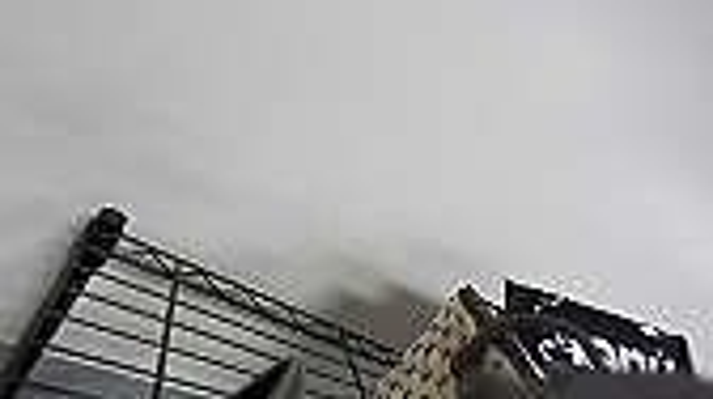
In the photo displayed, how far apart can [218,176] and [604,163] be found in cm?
57.7

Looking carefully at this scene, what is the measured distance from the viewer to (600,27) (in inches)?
19.59

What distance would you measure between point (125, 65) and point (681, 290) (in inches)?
42.77

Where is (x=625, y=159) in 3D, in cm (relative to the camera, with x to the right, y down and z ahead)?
(44.1, -8.2, 60.8)

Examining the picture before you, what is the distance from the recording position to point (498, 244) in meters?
0.607

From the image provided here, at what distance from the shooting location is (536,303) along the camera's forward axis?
1.424 feet

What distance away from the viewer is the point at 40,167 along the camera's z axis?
0.362 m

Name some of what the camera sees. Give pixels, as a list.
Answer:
- wire tier (180, 320)

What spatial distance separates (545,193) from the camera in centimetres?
59.0

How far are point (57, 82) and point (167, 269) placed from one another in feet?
0.722

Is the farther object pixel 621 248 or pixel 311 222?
pixel 621 248

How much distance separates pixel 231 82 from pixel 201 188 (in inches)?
4.77

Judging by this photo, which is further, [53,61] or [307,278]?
[307,278]

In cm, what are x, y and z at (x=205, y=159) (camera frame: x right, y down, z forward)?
(-15.7, -5.5, 40.9)

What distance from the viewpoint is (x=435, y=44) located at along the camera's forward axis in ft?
1.432

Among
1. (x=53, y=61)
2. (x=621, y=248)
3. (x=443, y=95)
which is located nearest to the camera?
(x=53, y=61)

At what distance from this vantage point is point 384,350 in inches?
23.77

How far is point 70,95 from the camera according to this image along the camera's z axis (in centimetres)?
34.6
